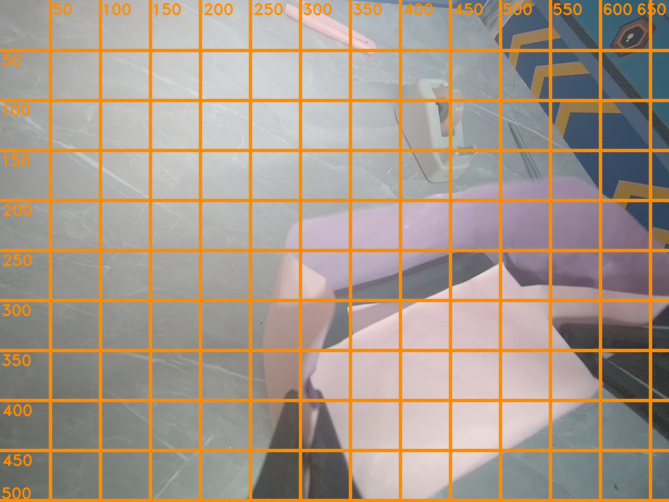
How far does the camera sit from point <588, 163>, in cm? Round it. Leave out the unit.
55
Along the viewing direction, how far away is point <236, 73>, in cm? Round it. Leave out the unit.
33
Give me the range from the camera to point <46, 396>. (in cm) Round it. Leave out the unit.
18
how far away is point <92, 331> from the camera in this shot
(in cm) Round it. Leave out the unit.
20
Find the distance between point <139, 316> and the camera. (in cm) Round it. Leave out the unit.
21
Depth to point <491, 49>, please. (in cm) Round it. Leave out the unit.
55
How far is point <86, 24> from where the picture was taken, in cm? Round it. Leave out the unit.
29
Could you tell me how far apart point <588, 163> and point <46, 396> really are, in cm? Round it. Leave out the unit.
78
